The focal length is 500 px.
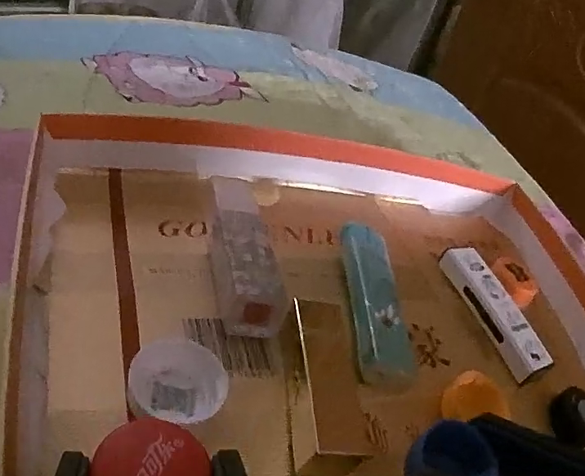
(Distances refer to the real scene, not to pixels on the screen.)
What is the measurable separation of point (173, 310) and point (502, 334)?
156mm

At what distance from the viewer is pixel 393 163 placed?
29.1 cm

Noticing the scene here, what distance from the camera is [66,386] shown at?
0.467 ft

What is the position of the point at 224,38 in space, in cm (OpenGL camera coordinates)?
(-5.7, 20.4, -48.1)

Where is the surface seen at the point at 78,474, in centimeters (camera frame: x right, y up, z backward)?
(-4.5, -5.1, -9.3)

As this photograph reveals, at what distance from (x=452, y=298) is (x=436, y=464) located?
12.3cm

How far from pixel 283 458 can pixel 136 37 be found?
40.0 centimetres

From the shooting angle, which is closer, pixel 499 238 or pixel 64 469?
pixel 64 469

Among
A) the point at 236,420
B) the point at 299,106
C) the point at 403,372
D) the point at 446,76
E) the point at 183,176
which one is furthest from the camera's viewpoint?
the point at 446,76

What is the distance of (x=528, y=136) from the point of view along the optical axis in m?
0.84

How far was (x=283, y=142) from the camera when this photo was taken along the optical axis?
0.26 metres

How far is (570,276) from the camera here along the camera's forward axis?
0.28 m

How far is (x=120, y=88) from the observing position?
12.87 inches

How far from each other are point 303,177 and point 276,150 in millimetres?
23

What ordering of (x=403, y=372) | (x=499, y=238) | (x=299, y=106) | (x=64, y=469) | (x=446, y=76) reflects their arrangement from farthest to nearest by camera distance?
(x=446, y=76) → (x=299, y=106) → (x=499, y=238) → (x=403, y=372) → (x=64, y=469)

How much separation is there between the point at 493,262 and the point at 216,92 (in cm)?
22.4

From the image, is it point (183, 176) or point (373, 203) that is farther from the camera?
point (373, 203)

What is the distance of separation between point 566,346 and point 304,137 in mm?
191

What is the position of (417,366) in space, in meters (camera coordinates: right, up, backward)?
(0.055, -0.051, -0.203)

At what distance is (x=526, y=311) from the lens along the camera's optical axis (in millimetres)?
270

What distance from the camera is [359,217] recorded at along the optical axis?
275 millimetres

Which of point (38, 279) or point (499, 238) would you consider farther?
point (499, 238)

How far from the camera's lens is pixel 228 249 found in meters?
0.18
